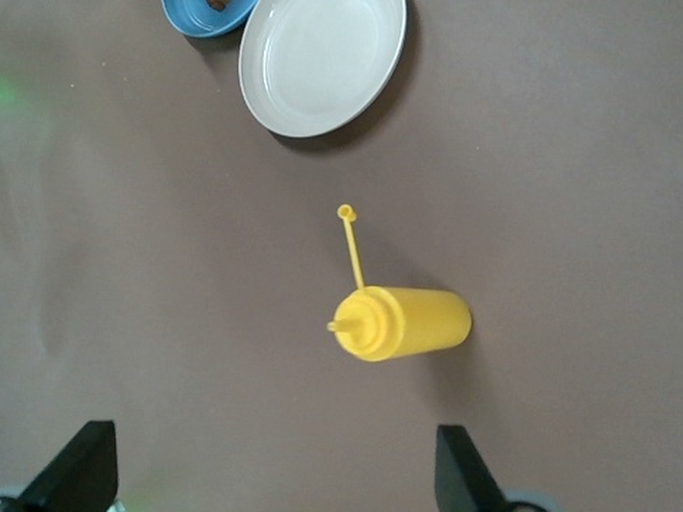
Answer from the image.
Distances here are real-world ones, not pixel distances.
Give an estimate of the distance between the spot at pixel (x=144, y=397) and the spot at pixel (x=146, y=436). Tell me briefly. Just about 0.046 m.
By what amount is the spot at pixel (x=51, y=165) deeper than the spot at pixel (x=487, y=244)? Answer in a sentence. The spot at pixel (x=51, y=165) is 0.344 m farther back.
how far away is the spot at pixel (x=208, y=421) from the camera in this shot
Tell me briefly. 0.594 m, roughly.
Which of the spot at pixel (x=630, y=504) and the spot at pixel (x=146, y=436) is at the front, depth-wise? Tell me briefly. The spot at pixel (x=630, y=504), I think.
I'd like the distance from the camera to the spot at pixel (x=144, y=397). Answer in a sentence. The depth is 0.649 m.
